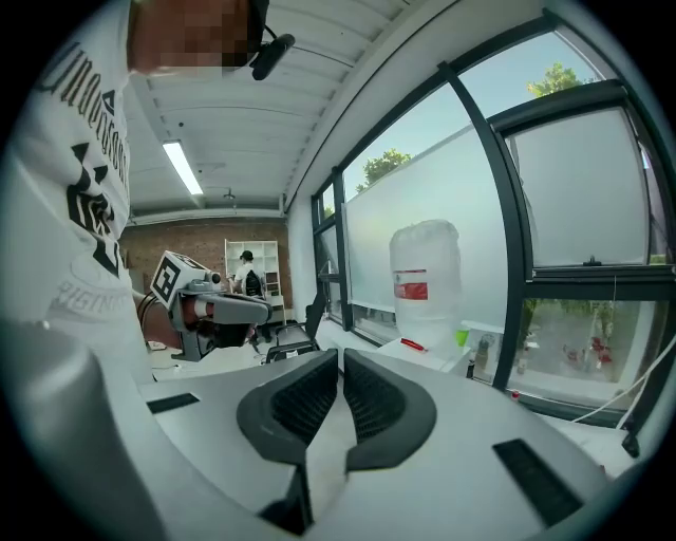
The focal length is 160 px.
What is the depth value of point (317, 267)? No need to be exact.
It's roughly 2.9 m from the lens.
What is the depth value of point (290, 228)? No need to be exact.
It's roughly 3.4 m from the lens.
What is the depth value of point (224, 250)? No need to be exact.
It's roughly 3.0 m from the lens.
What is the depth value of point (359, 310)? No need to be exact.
It's roughly 2.0 m from the lens.
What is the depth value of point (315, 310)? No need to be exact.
It's roughly 1.5 m from the lens.
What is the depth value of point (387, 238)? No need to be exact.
It's roughly 1.4 m from the lens.
